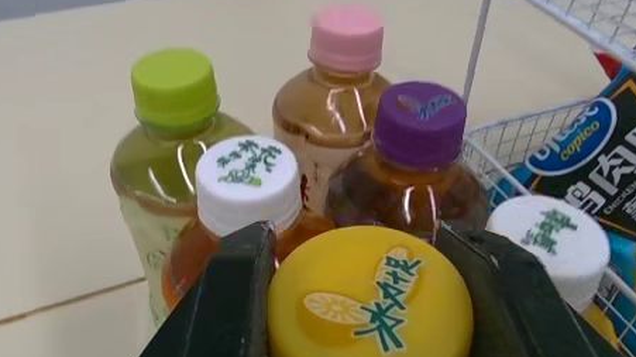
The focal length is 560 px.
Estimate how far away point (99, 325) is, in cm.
29.6
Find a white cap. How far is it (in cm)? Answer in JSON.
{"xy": [247, 174], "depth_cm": 15.4}
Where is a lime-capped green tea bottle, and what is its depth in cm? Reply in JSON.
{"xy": [172, 79], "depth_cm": 19.4}
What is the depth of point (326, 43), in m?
0.224
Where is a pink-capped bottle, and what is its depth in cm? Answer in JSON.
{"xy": [323, 110], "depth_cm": 23.7}
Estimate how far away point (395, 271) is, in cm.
8.6
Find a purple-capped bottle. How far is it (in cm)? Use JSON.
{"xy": [408, 184], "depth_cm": 18.6}
